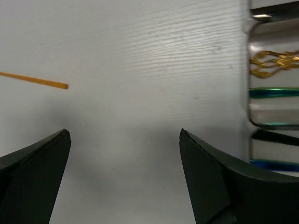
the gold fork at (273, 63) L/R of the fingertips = right
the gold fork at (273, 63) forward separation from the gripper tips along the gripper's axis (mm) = 80
